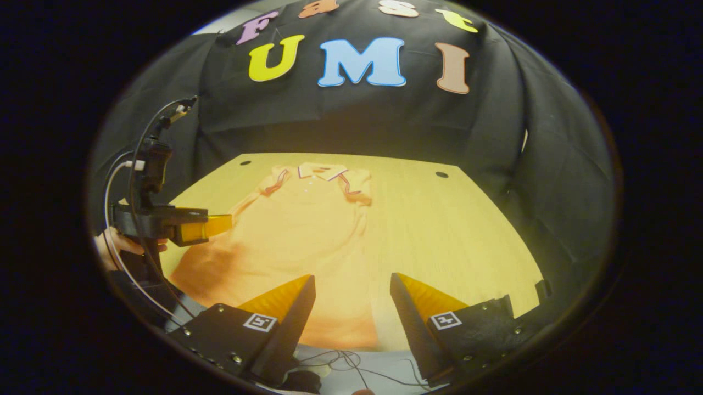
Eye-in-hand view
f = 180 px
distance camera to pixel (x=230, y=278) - 0.223 m
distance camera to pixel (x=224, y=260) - 0.250 m
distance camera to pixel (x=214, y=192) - 0.450 m
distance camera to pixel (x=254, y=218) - 0.360 m
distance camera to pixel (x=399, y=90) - 0.534 m
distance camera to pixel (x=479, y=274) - 0.246 m
